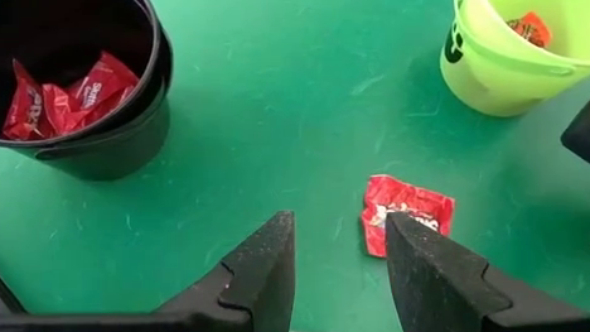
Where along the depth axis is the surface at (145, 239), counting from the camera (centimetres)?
33.9 centimetres
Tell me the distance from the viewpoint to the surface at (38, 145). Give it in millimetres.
238 millimetres
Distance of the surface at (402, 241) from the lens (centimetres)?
9.0 centimetres
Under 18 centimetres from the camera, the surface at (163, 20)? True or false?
False
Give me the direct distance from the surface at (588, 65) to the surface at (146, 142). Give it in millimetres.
336 millimetres
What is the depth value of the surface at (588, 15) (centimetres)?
36.6 centimetres
